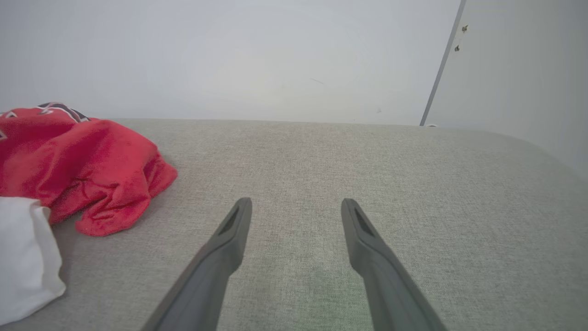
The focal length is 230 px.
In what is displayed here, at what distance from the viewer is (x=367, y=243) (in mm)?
80

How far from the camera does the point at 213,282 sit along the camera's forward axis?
7.0cm

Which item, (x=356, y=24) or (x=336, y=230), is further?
(x=356, y=24)

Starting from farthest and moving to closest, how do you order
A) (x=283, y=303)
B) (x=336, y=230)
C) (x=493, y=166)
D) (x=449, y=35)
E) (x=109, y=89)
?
(x=109, y=89), (x=449, y=35), (x=493, y=166), (x=336, y=230), (x=283, y=303)

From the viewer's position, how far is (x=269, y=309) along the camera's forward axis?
142 mm

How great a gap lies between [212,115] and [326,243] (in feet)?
1.575

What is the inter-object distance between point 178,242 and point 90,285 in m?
0.061

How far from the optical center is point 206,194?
0.215 metres

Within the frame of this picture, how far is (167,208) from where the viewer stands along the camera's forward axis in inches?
7.94

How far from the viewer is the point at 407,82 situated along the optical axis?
18.76 inches

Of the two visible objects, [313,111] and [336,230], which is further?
[313,111]

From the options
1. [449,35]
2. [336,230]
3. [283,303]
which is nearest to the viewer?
[283,303]

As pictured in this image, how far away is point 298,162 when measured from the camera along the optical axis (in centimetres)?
25.6

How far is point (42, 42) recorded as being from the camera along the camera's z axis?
0.486m

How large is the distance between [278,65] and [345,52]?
137 millimetres

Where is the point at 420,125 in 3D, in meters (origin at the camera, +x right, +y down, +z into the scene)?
(0.300, -0.094, 0.537)

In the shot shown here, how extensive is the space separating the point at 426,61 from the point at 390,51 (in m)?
0.076

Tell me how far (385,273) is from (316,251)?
106mm

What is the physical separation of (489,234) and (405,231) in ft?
0.228

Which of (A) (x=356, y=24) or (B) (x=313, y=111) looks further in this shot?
(B) (x=313, y=111)

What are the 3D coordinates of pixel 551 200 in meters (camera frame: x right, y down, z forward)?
(0.260, 0.035, 0.218)

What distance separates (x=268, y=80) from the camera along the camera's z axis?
499 millimetres

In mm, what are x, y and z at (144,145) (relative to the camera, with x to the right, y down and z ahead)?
(-129, -17, 197)
